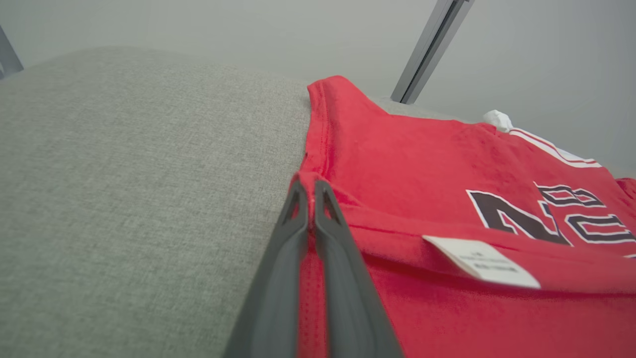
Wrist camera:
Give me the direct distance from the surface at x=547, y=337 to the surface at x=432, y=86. around 566 mm
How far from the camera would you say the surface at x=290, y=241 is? around 72 mm
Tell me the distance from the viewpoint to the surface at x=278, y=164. around 177 mm
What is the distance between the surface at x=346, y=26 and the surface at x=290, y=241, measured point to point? around 538 mm
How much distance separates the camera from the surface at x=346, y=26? around 499 mm
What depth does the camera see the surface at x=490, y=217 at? around 179 mm
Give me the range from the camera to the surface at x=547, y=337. around 122 mm
